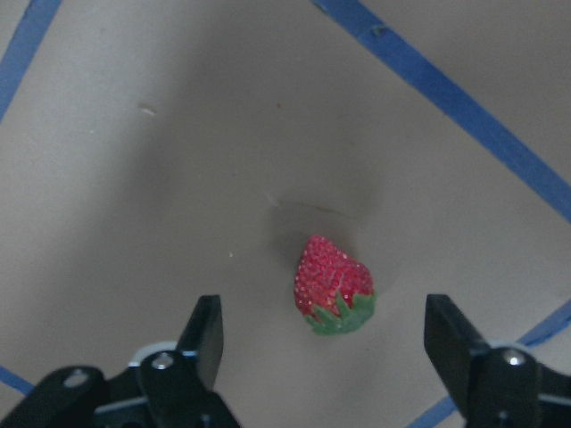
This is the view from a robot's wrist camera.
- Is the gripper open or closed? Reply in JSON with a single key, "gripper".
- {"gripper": "open"}
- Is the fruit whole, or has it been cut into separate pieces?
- It appears to be in one piece.
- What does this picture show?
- A red strawberry with a green cap lies on a plain greyish surface marked with strips of blue tape, with two black gripper fingers at the bottom of the view.
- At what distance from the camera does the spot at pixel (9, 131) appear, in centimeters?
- Around 16.7 cm.
